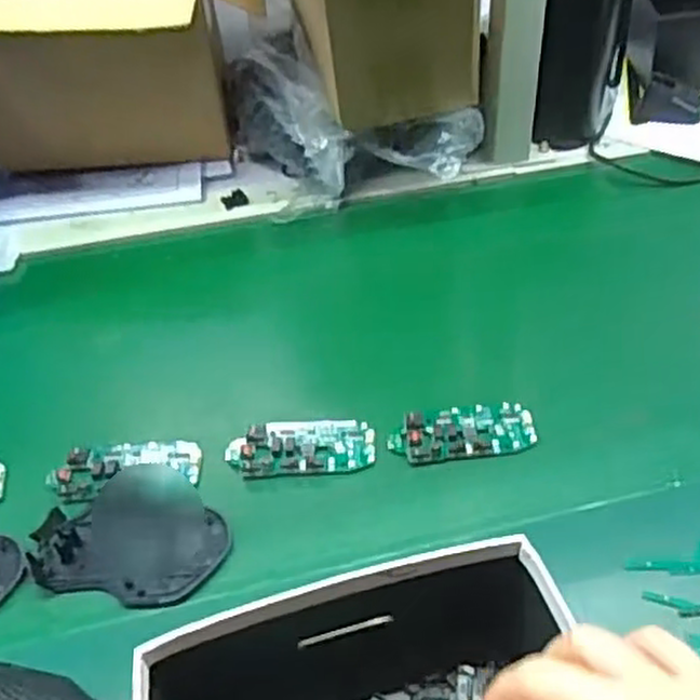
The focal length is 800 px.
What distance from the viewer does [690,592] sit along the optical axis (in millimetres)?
433

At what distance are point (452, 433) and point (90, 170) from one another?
1.669 feet

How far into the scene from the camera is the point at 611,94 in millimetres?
822

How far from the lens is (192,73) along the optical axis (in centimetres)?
75.1

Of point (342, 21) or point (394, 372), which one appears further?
point (394, 372)

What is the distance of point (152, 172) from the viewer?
2.729 ft

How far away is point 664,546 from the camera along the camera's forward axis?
453 millimetres

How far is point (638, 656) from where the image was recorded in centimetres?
27.0

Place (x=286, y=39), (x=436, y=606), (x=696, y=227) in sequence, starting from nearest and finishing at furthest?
1. (x=436, y=606)
2. (x=696, y=227)
3. (x=286, y=39)

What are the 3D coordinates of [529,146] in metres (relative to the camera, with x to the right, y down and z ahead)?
(0.180, -0.201, 0.806)

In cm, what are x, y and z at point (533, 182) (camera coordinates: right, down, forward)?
(17.5, -15.8, 76.6)

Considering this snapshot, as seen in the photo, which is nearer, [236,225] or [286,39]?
[236,225]

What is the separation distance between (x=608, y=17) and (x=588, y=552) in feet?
1.703

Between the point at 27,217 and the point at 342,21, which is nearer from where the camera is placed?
the point at 342,21

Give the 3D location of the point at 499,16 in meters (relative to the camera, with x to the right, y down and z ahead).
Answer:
(0.131, -0.284, 0.710)

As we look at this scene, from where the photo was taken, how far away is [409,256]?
773mm

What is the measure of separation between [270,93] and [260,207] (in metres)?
0.107

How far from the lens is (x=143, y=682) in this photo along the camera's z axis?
1.108 feet

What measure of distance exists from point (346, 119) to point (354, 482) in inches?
13.55

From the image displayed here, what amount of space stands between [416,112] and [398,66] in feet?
0.149

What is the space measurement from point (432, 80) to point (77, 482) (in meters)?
0.436

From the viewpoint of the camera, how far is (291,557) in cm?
48.6

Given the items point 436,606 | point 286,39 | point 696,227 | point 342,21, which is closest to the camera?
point 436,606
